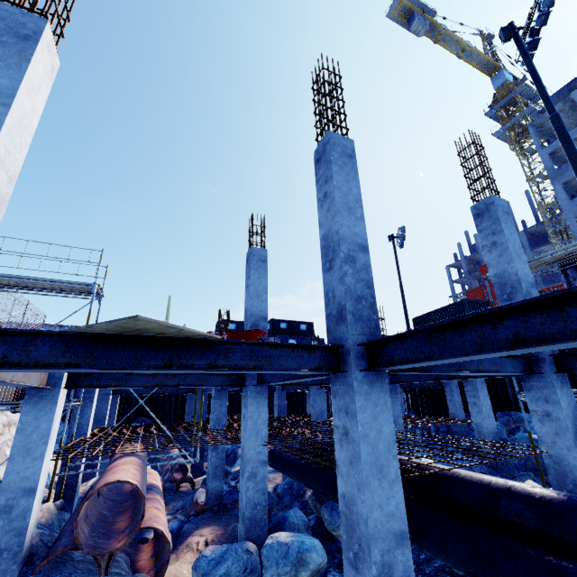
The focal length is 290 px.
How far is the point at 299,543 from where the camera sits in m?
6.12

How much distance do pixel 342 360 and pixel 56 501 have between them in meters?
11.5

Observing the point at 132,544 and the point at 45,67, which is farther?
the point at 132,544

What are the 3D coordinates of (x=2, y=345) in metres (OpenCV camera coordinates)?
(-2.79, 0.56, 2.81)

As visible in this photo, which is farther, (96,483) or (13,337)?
(96,483)

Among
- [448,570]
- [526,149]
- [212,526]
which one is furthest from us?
[526,149]

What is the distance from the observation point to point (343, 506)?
3857 mm

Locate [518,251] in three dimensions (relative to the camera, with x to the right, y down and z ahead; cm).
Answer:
(572, -91, 716)

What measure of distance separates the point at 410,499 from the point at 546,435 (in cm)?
312

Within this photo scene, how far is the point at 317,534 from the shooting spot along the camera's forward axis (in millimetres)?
7781

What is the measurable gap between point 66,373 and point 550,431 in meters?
10.7

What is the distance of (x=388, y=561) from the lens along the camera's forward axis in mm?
3383

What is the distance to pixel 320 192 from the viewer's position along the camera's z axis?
5602 mm

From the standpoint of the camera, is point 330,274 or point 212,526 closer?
point 330,274

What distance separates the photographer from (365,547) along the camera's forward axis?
3414 mm

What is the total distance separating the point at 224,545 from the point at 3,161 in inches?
340

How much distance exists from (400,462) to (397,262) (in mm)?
24813

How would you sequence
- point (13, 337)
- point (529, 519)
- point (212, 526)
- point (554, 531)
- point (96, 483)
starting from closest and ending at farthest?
point (13, 337) → point (554, 531) → point (529, 519) → point (96, 483) → point (212, 526)

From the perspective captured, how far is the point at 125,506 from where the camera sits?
820cm

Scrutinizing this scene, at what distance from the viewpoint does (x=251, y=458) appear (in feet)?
25.3

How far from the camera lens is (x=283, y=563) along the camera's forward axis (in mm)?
5902

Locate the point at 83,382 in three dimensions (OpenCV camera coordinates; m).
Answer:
(-4.97, 2.28, 6.98)

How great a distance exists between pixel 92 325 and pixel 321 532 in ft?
28.1
